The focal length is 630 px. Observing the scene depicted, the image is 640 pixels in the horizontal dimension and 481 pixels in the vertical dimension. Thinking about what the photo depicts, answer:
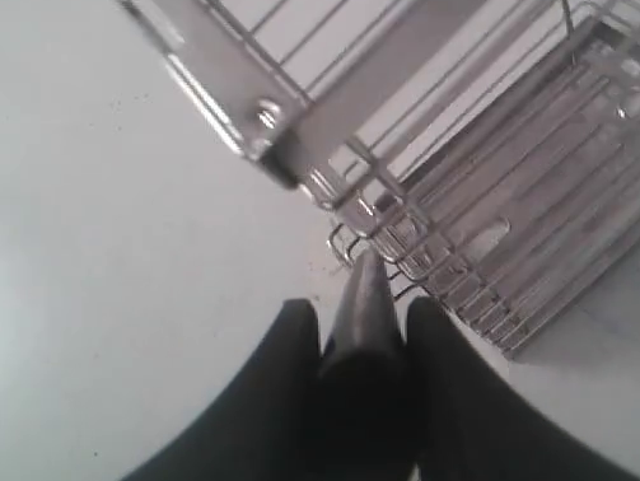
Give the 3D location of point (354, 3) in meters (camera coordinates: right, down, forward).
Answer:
(0.022, -0.150, 0.388)

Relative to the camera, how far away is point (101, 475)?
0.328 meters

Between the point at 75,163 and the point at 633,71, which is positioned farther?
the point at 75,163

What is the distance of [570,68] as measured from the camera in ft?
1.007

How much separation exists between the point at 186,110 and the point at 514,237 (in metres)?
0.231

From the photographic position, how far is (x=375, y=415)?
0.319 ft

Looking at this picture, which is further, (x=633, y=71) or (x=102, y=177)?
(x=102, y=177)

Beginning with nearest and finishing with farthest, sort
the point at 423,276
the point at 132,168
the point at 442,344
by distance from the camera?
1. the point at 442,344
2. the point at 423,276
3. the point at 132,168

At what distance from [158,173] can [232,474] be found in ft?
1.137

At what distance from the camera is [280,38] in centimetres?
40.1

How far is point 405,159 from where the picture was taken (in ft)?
1.078

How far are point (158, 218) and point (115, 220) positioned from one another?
1.26 inches

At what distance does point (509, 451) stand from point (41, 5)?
0.566m

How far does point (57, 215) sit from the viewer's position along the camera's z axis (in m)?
0.416

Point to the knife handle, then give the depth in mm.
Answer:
(368, 409), 97 mm

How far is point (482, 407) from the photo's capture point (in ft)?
0.260

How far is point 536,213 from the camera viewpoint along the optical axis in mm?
287

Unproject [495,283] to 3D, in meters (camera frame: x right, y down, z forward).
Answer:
(0.079, 0.019, 0.281)
